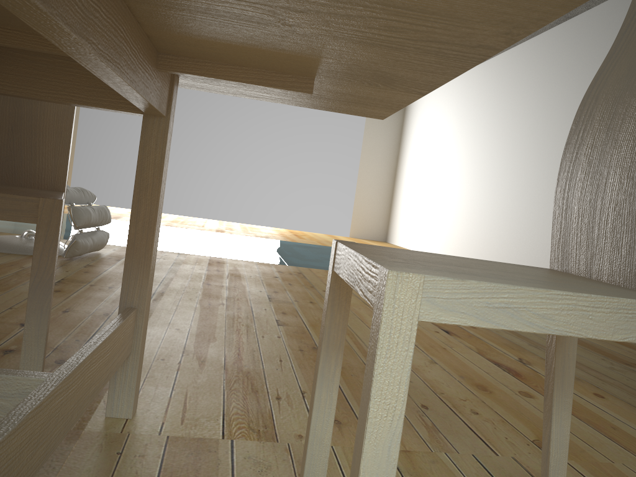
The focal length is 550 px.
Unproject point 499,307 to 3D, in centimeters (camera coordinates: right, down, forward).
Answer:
(20, 9, 60)

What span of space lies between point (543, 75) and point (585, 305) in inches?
206

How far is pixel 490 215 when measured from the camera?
5.95 metres

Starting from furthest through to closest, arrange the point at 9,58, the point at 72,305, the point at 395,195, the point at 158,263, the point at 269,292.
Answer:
the point at 395,195
the point at 158,263
the point at 269,292
the point at 72,305
the point at 9,58

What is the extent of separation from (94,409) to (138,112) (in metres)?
0.63

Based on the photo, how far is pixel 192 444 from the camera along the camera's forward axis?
42.1 inches

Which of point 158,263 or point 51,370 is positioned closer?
point 51,370

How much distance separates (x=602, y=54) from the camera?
445 cm

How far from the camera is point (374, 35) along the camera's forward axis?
2.31 feet

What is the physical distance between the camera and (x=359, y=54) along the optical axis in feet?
2.63

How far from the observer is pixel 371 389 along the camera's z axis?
1.89 ft

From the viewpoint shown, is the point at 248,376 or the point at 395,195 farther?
the point at 395,195

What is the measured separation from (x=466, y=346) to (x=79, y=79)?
1768mm

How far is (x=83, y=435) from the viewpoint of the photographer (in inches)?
41.1

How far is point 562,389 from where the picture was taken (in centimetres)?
97

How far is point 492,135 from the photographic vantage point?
614cm

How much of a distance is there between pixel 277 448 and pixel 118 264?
2302mm

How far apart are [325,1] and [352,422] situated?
990 millimetres

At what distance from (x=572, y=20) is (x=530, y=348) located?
146 inches

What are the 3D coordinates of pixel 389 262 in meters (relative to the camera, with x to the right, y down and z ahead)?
(0.09, 0.05, 0.67)

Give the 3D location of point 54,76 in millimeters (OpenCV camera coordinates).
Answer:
(-526, -291, 1099)

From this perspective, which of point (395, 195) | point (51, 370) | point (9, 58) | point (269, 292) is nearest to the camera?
point (9, 58)
